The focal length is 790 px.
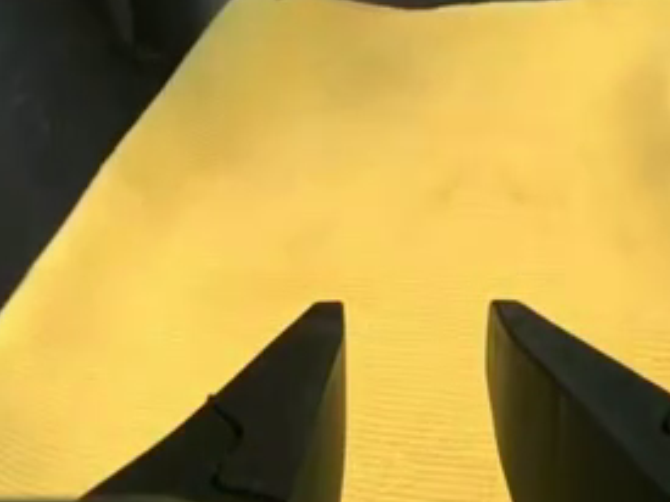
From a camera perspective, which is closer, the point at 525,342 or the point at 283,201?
the point at 525,342

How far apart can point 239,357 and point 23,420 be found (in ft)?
0.18

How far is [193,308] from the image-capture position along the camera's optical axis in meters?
0.21

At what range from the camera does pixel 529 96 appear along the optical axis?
25.3 cm

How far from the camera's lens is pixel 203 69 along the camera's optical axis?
0.30 m

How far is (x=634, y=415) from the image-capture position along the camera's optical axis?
72mm

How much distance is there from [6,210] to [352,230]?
4.61 inches

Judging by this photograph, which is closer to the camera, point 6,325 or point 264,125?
point 6,325

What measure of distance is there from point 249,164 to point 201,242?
36 mm

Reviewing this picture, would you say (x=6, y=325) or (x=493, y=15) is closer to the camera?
(x=6, y=325)

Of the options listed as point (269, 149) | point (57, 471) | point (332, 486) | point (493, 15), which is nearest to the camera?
point (332, 486)

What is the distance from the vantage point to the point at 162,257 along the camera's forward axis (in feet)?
0.75

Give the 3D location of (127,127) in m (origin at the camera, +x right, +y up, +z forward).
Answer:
(-0.074, 0.044, 0.282)

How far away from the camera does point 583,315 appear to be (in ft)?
0.62

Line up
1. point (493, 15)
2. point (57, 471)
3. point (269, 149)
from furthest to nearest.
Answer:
point (493, 15), point (269, 149), point (57, 471)

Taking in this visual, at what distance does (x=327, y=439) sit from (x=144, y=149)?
0.20 meters

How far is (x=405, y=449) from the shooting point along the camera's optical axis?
0.17 meters

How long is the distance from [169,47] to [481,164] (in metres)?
0.15

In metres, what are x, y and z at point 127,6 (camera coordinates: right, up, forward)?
(-0.056, 0.066, 0.211)

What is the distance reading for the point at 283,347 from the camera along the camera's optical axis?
90 mm

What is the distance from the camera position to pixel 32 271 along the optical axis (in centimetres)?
23.3

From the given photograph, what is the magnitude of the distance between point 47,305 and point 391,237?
9.8 cm

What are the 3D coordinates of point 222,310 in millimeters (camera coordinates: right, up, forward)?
(-30, -16, 211)
